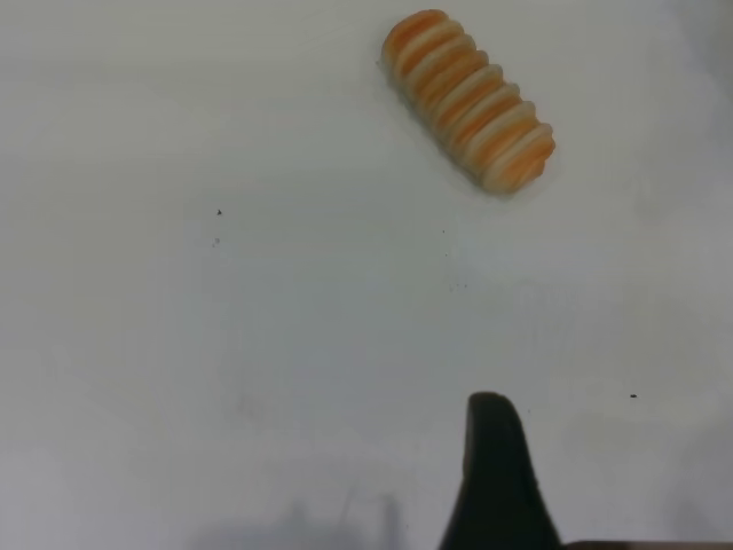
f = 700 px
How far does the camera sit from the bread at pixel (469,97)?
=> About 472 millimetres.
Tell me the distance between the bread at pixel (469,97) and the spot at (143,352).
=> About 269 millimetres.
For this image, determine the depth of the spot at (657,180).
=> About 503 millimetres.
